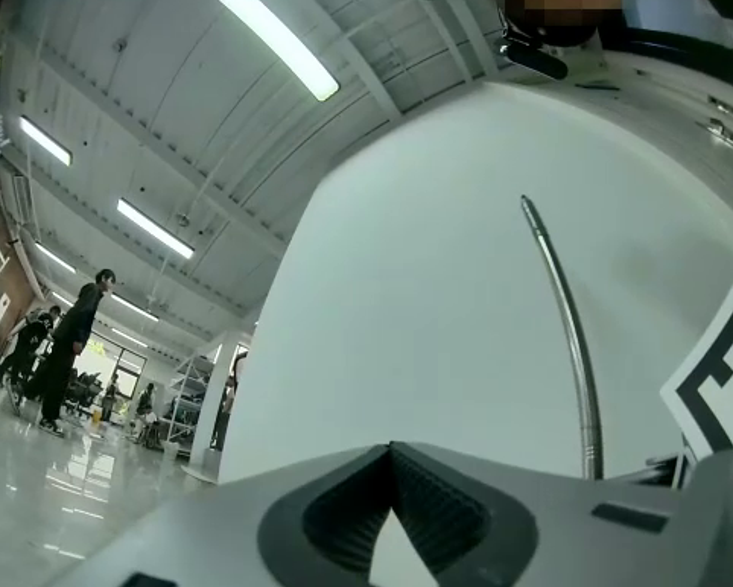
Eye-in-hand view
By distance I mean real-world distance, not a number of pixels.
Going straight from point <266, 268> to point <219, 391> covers 2597mm.
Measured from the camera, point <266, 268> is 3785mm away.
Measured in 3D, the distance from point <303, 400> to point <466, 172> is 839mm.
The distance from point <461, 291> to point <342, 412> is 349mm.
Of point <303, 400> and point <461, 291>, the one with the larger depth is point <303, 400>.
